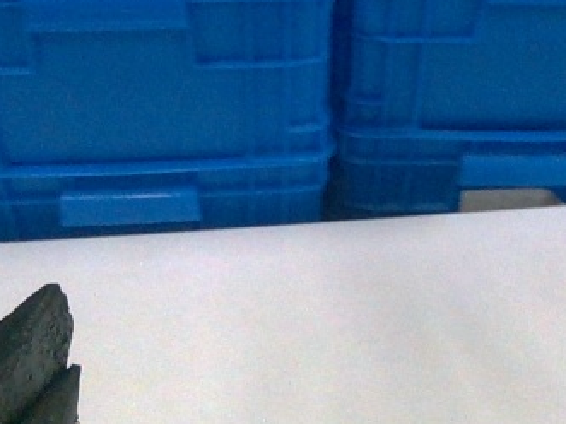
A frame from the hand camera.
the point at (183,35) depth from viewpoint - 18 inches.
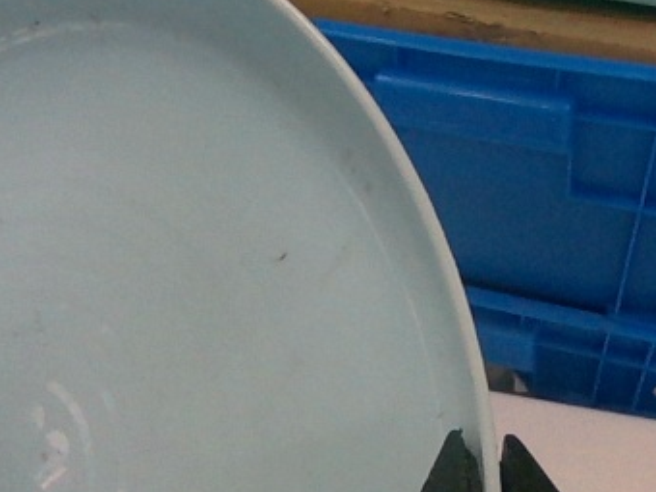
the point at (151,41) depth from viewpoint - 5 inches.
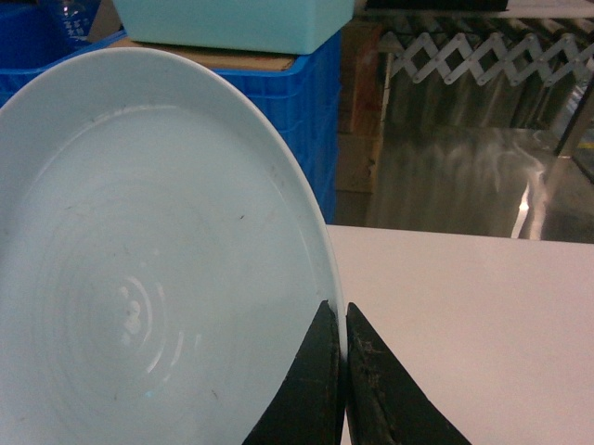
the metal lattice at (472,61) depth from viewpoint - 48 inches.
